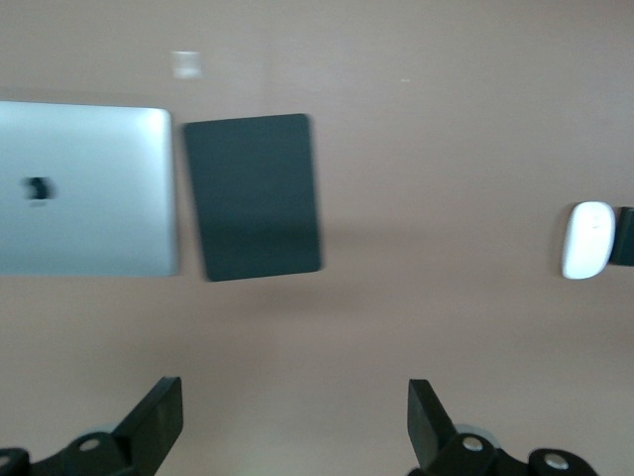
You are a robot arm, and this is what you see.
**Question:** The white mouse: how wide?
A. 0.066 metres
B. 0.031 metres
**Answer:** A

**Question:** What length does the white mouse have?
A. 0.052 metres
B. 0.111 metres
C. 0.025 metres
**Answer:** B

